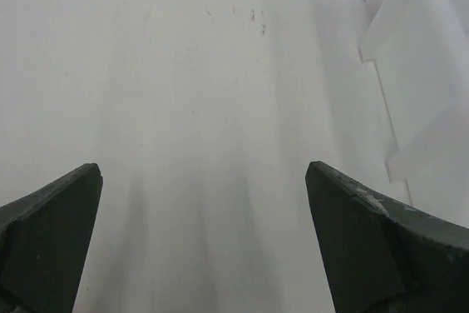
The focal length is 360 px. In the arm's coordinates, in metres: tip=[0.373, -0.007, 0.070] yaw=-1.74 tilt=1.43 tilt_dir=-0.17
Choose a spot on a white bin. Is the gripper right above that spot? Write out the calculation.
White bin: at (458, 41)
Where the gripper would land: (206, 215)
Offset right in the image ~ 0.119 m
Offset up in the image ~ 0.057 m
Image right, in the arm's axes = (cos(yaw), sin(yaw)) = (cos(-1.74), sin(-1.74)) = (-0.168, -0.986)
Image up, in the arm's axes = (-sin(yaw), cos(yaw)) = (0.986, -0.168)
Move = offset right * image right + offset up * image up = 0.119 * (-0.168, -0.986) + 0.057 * (0.986, -0.168) = (0.036, -0.127) m
Target = tip + move = (0.373, -0.007) + (0.036, -0.127) = (0.409, -0.134) m
Distance to move = sqrt(0.036**2 + (-0.127)**2) = 0.132 m
Lined up (within 0.02 m)? 0.132 >= 0.02, so no
